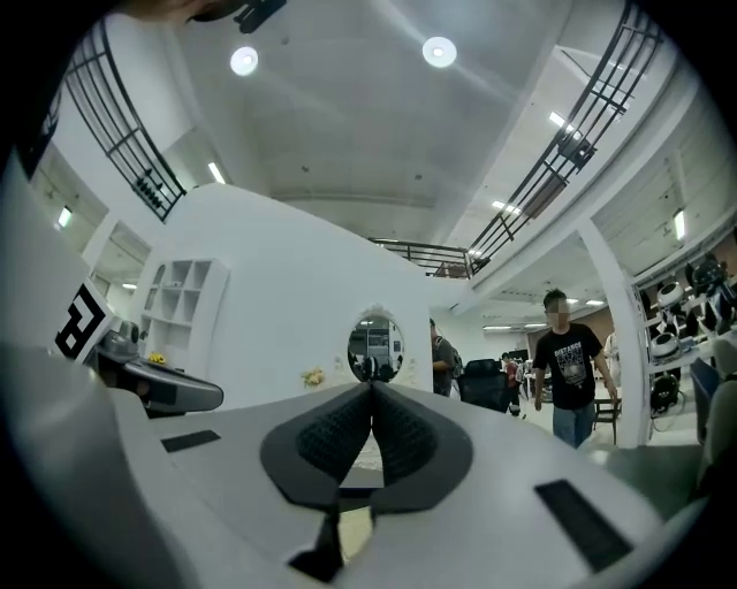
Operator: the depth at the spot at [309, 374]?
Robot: 123.8 cm.
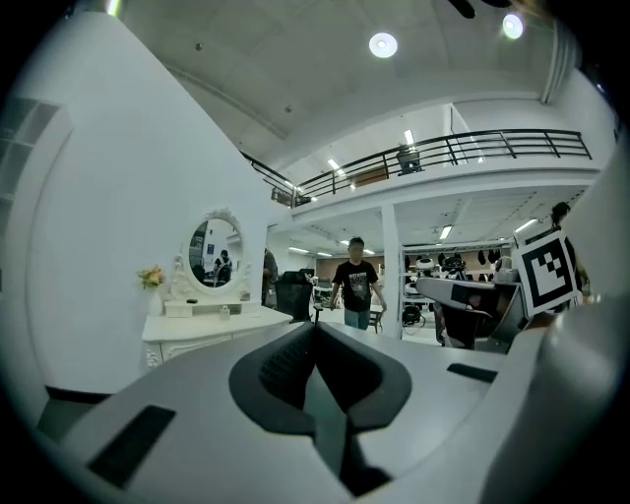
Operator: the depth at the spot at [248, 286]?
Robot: 135.9 cm.
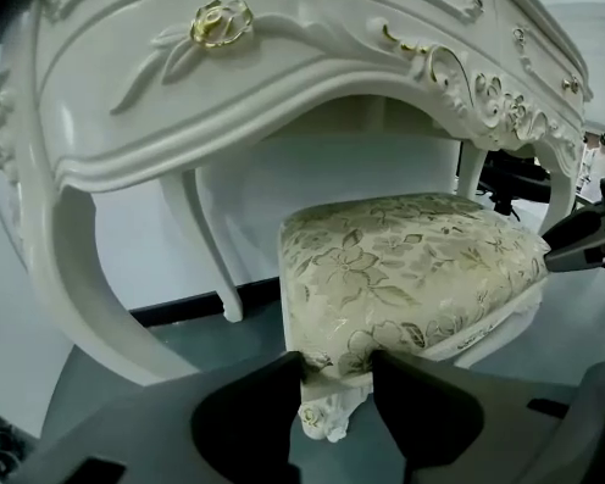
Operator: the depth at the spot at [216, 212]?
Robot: 55.4 cm.
